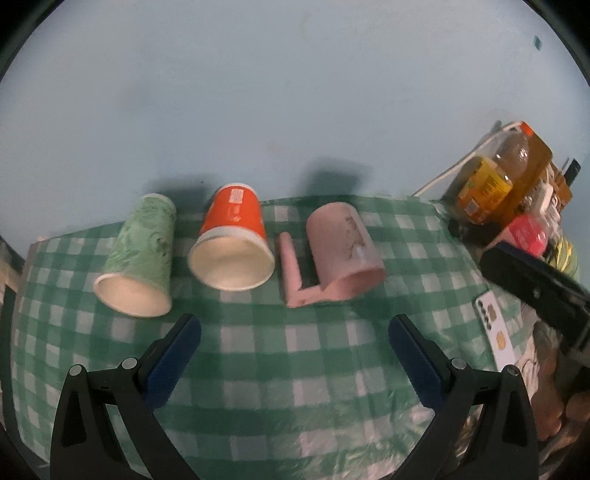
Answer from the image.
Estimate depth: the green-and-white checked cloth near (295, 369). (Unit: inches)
8.3 inches
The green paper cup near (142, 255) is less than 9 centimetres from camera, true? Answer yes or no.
no
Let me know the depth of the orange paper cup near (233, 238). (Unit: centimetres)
19.1 centimetres
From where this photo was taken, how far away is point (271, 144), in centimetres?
25.4 centimetres
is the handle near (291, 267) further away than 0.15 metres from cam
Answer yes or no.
yes
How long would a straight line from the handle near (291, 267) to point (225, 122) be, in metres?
0.181 metres
